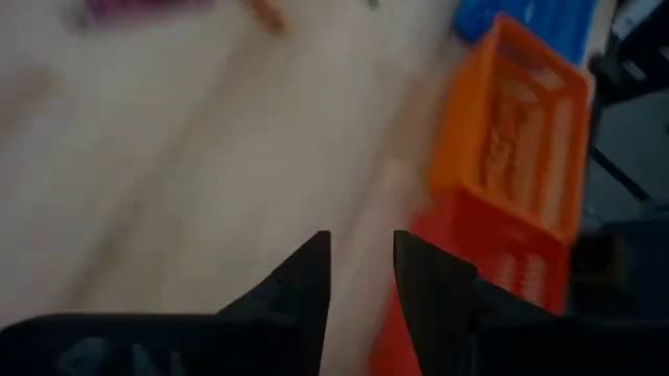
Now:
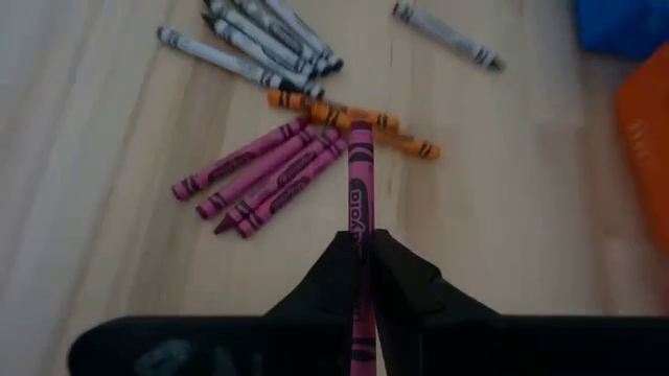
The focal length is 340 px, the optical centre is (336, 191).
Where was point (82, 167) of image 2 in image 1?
out of view
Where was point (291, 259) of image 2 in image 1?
[117, 36]
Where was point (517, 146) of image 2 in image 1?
[357, 63]
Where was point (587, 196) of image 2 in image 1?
[393, 124]
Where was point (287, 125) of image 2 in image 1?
out of view
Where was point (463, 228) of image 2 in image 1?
[278, 91]
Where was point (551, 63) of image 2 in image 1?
[420, 25]
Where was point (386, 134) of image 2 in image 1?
out of view
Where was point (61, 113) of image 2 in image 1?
out of view
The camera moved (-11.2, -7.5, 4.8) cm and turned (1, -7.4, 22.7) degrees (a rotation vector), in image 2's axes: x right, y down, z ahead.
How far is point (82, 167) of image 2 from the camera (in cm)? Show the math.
Same point in image 1: out of view, so can't triangulate
Depth ~ 17.9 cm
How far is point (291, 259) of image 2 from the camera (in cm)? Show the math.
Same point in image 1: (117, 36)
Lens distortion: small
With the camera's turn undone = (117, 36) rotated by (-1, 7.4, -22.7) degrees = (138, 135)
Disparity in x = 138 - 291 = -153 px
Pixels from centre = 138 - 336 = -198 px
Depth = (focal length * move right - pixels from centre * move ahead) / disparity = (340 * (-11.2) - (-198) * 4.8) / (-153) = (-3808 - (-950.4)) / (-153) = -2857.6 / (-153) = 18.7 cm
